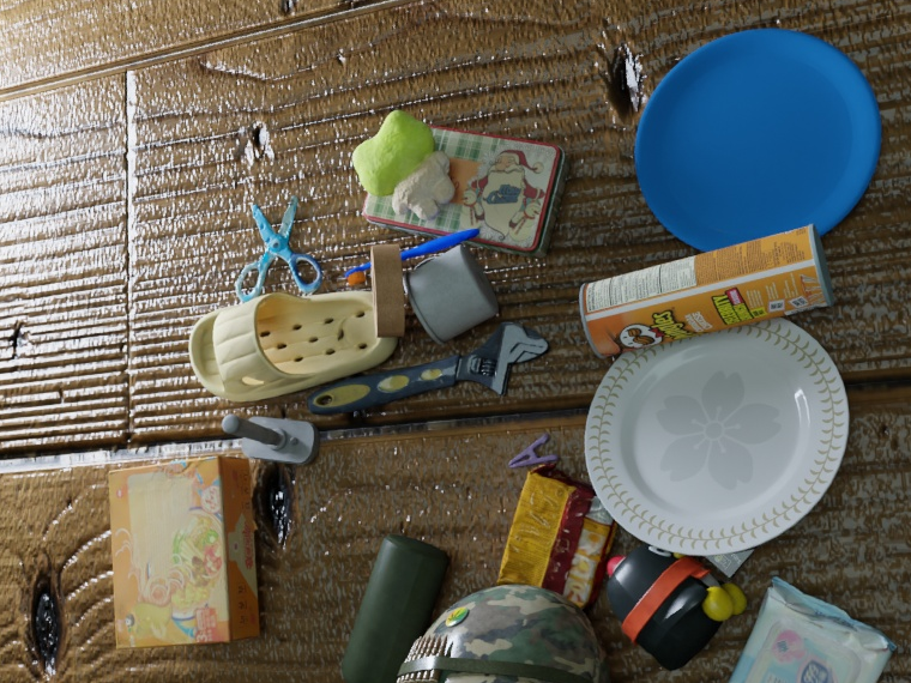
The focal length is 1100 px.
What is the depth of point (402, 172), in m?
1.101
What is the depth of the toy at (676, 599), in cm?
99.5
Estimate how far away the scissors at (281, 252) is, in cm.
124.3
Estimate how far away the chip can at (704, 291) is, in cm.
101.6
